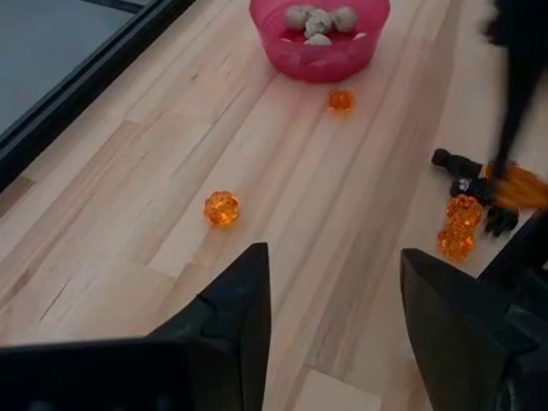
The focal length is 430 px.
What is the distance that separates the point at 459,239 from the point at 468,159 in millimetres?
65

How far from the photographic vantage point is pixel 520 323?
67 millimetres

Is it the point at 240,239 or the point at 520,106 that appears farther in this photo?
the point at 240,239

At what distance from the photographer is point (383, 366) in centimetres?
23.3

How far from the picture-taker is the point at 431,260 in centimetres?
9.6

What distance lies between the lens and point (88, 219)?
0.308 metres

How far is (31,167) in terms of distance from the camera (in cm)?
34.0

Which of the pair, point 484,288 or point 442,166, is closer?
point 484,288

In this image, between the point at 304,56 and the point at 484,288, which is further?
the point at 304,56

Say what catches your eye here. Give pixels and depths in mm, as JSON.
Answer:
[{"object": "pink bowl", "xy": [320, 22], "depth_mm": 382}]

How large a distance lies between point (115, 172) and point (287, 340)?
0.180 metres

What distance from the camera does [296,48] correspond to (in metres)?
0.337

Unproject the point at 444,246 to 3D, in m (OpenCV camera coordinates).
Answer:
(0.108, 0.026, 0.263)

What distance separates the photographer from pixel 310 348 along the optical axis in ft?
0.798

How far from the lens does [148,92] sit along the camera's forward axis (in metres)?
0.378

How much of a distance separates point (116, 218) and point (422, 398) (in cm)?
22.3

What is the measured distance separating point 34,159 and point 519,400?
362mm

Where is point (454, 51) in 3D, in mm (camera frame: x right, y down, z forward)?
(164, -141, 375)
